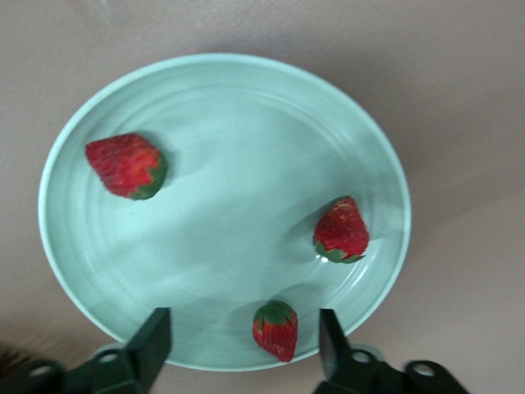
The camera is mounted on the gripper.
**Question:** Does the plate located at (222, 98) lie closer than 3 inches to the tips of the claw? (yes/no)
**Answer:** no

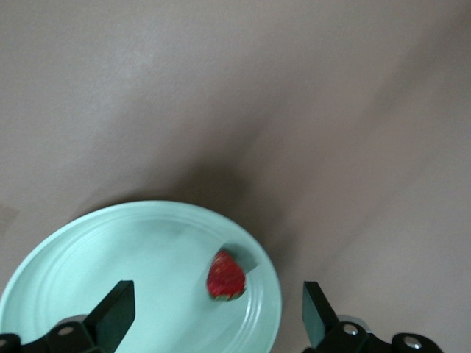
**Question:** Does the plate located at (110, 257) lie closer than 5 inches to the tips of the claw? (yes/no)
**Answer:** yes

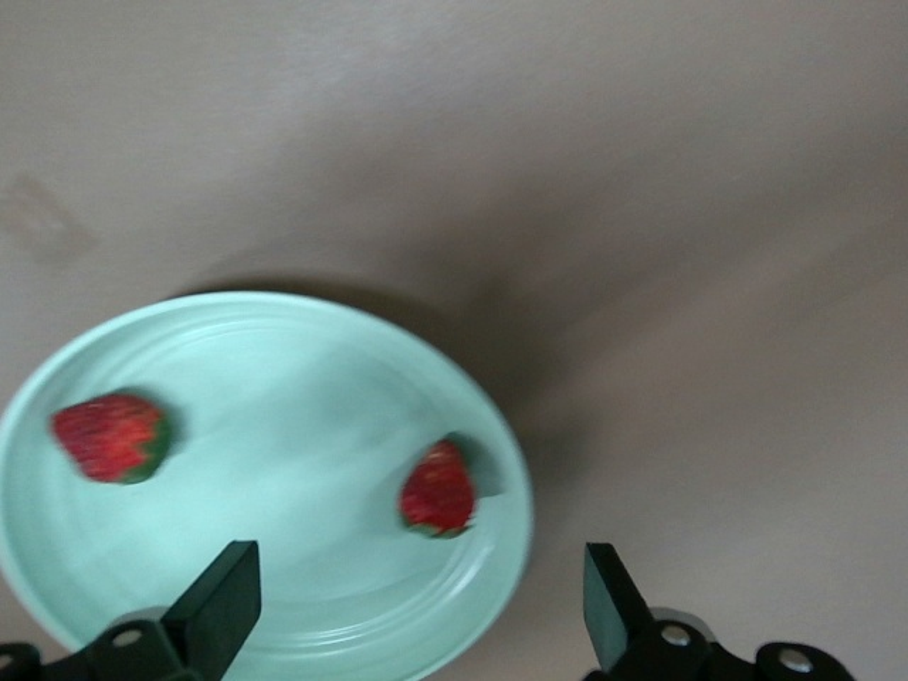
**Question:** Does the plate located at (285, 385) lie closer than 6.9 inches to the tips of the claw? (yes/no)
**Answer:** yes

